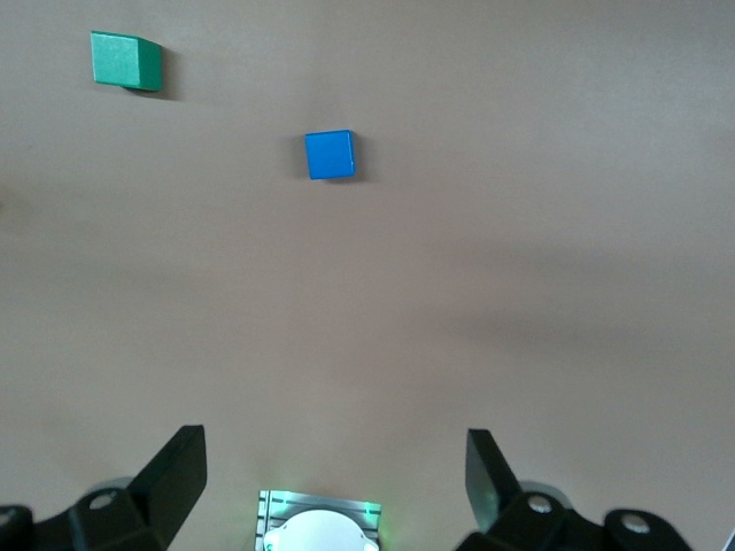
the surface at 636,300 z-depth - 590 millimetres.
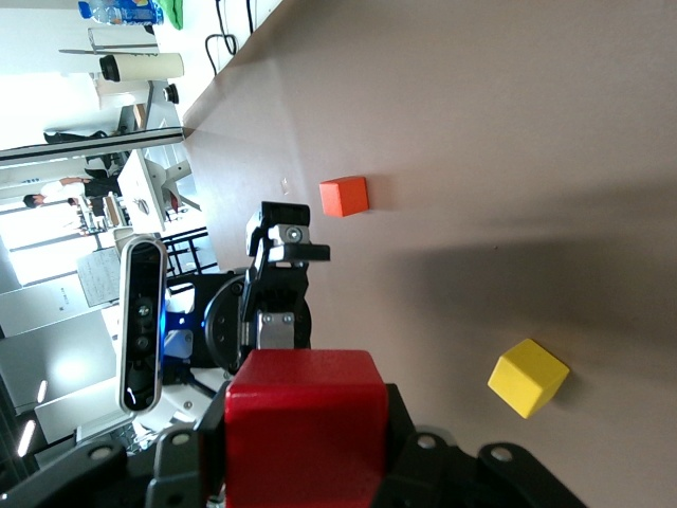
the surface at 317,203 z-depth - 720 millimetres.
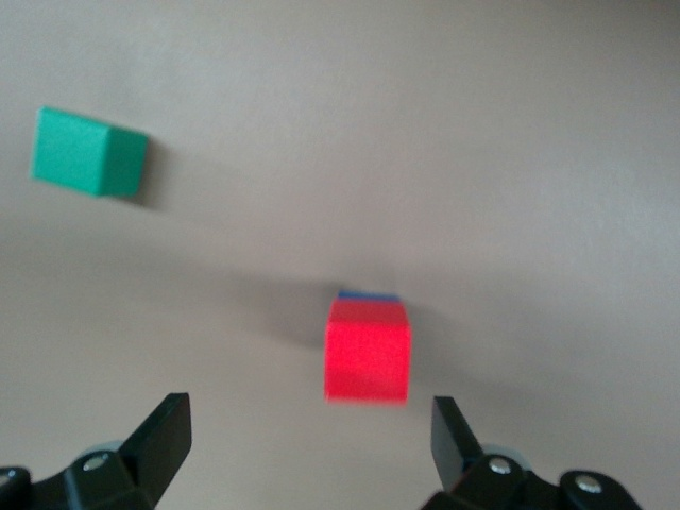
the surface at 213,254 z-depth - 328 millimetres.
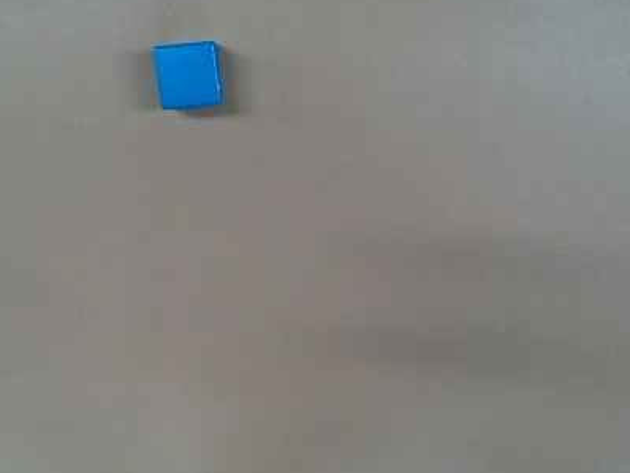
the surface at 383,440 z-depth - 664 millimetres.
